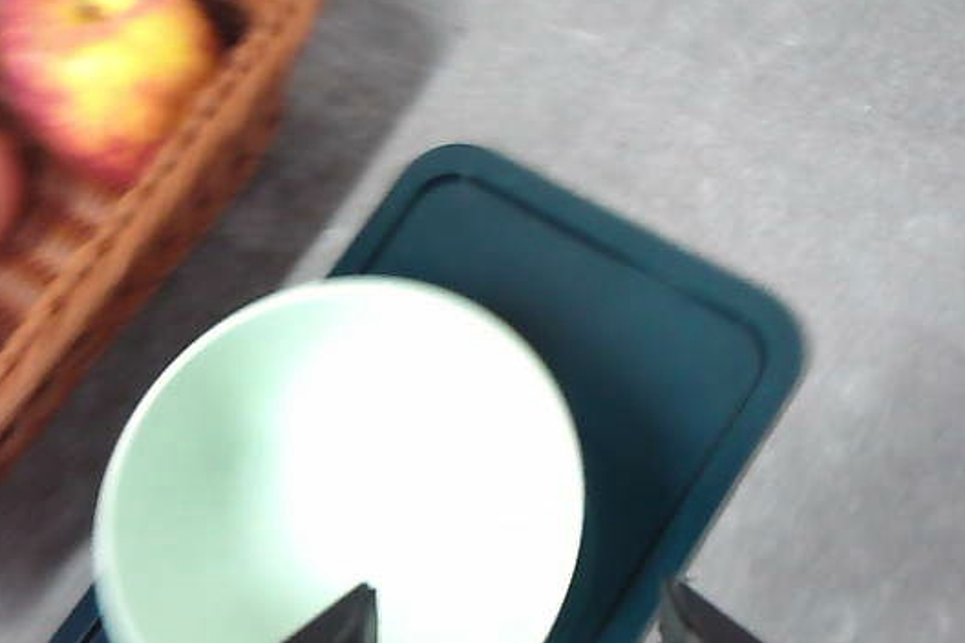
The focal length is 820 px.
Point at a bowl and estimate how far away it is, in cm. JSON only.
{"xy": [359, 430], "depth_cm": 26.9}
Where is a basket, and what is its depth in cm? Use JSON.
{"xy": [10, 298], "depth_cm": 31.4}
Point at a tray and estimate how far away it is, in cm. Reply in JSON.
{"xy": [671, 357], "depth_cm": 28.5}
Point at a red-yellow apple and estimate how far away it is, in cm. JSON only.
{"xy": [103, 57], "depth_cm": 25.7}
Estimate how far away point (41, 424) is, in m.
0.303
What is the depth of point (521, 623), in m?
0.213
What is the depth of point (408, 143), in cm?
32.6
